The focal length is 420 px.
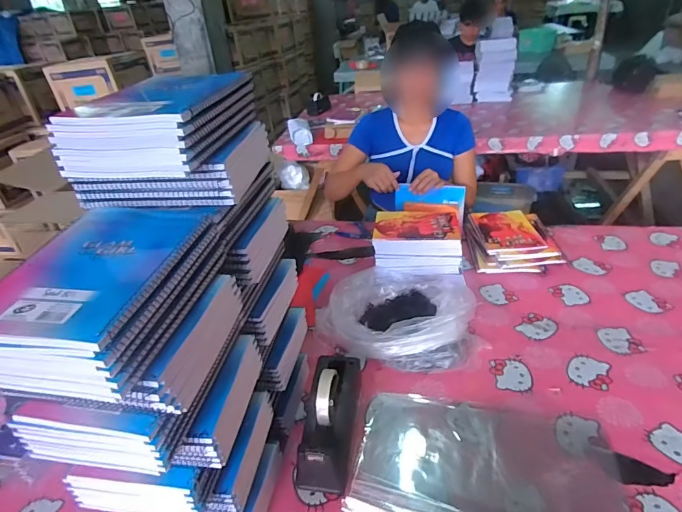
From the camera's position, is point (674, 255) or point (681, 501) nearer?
point (681, 501)

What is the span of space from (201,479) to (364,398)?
1.235 ft

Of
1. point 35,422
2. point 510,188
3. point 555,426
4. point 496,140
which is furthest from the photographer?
point 510,188

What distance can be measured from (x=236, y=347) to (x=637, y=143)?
2.256 meters

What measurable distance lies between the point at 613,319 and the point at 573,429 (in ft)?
1.129

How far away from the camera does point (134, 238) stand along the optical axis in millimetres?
435

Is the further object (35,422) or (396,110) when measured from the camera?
(396,110)

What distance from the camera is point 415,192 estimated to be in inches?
49.38

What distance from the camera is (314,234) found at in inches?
53.57

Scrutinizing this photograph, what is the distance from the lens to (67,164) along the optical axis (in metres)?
0.454

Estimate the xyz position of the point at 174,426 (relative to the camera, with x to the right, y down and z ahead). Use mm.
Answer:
(-160, 164, 404)

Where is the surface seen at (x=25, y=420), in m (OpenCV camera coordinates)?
(-0.300, 0.156, 0.401)

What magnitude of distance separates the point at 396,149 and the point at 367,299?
62.3cm

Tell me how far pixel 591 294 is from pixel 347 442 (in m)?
0.707

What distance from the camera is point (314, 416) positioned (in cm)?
67.2

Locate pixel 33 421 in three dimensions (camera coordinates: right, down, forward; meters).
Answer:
(-0.293, 0.157, 0.401)

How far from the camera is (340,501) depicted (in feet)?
2.087

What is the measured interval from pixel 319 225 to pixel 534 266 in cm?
67.8

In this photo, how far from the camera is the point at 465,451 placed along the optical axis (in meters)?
0.697

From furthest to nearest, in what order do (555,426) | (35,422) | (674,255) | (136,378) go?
(674,255) > (555,426) > (35,422) > (136,378)

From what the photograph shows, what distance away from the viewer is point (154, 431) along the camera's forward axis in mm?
381

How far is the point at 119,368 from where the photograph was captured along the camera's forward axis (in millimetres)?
323
